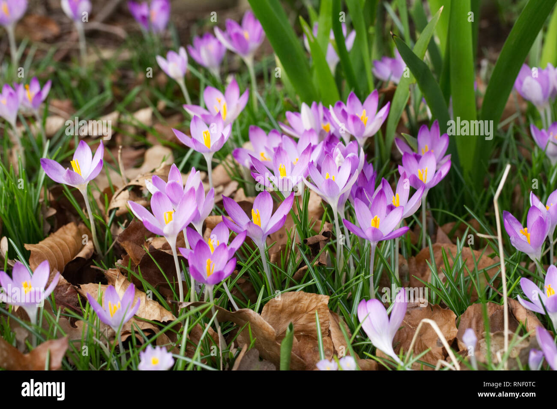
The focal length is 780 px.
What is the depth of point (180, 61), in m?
0.813
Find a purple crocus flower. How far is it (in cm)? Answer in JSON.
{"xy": [382, 322], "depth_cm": 54.2}
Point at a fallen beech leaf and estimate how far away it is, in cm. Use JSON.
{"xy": [61, 247], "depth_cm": 67.0}
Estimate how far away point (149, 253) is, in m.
0.626
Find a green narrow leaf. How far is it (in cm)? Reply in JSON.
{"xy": [405, 85], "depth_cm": 70.8}
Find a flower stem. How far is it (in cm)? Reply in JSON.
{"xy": [91, 221], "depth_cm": 65.0}
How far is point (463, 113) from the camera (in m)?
0.720
